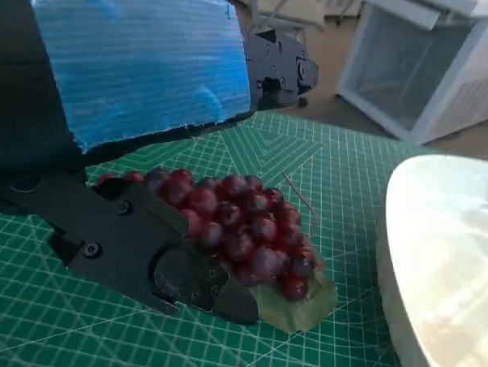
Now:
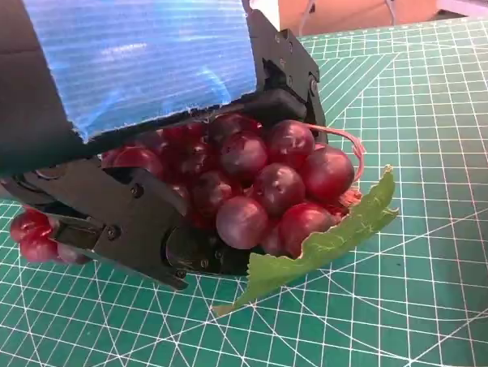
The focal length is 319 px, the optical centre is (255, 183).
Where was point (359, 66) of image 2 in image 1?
[300, 145]
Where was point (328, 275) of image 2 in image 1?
hidden
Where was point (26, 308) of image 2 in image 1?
[49, 275]
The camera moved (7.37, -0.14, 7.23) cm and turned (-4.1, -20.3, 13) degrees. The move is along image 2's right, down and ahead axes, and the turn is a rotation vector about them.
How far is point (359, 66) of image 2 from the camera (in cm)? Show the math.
Same point in image 1: (300, 145)
Lens distortion: small
With the camera's turn undone = (300, 145) rotated by (4.1, 20.3, -13) degrees = (413, 91)
Parallax in x = 413 − 359 = 54 px
Pixels from centre = 413 − 255 = 158 px
Depth = (focal length × move right − pixels from centre × move ahead) ÷ parallax = (319 × 7.37 − 158 × 7.23) ÷ 54 = (2351.03 − 1142.34) ÷ 54 = 1208.69 ÷ 54 = 22.4 cm
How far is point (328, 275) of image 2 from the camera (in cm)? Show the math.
Same point in image 1: hidden, so can't triangulate
Estimated depth ≈ 12.8 cm
